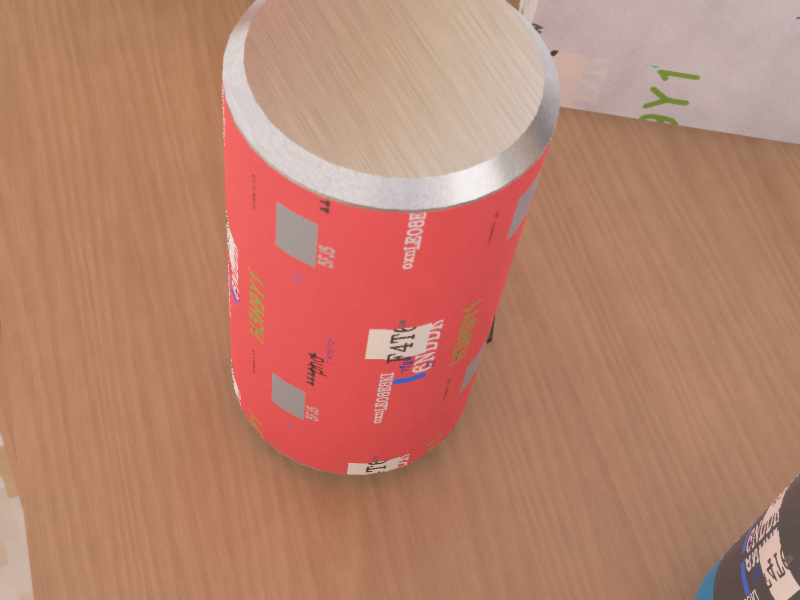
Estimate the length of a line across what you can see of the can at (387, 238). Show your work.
True size ≈ 6.3 cm
Edges: (227, 238), (519, 238)
Apparent size = 519 - 227 = 292 px
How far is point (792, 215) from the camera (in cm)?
37.3
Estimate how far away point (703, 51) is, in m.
0.361
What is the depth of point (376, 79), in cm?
22.0
